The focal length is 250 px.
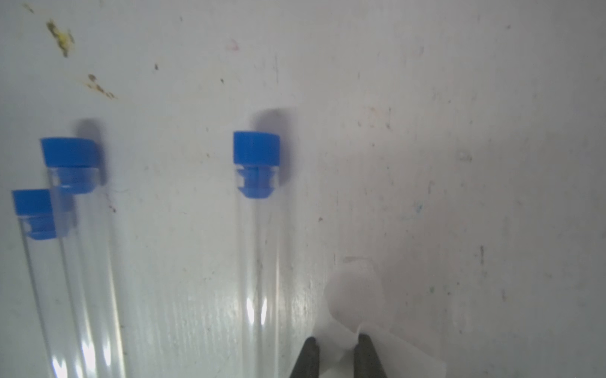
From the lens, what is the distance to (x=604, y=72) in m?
0.07

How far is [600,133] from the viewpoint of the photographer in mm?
69

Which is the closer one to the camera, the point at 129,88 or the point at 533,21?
the point at 533,21

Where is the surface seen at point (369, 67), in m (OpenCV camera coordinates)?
(0.022, -0.037, 0.084)

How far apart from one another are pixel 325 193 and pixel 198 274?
0.204 feet

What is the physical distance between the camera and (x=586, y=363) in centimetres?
7.2

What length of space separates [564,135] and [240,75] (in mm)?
106

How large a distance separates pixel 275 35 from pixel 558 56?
8.7cm

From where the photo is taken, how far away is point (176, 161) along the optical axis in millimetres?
104

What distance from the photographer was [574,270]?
0.07 m

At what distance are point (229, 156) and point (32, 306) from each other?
0.425ft

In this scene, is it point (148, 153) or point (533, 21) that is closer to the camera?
point (533, 21)

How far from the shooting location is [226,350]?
0.341 feet

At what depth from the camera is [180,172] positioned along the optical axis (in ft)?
0.34

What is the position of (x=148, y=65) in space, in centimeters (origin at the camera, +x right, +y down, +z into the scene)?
(-5.9, -4.4, 10.5)

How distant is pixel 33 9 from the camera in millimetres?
118

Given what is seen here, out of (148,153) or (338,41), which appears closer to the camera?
(338,41)

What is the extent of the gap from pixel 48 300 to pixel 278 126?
140mm

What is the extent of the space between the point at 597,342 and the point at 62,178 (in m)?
0.20

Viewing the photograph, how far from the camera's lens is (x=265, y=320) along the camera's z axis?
0.320ft

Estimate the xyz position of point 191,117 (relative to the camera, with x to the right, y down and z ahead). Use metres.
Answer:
(-0.042, -0.025, 0.101)
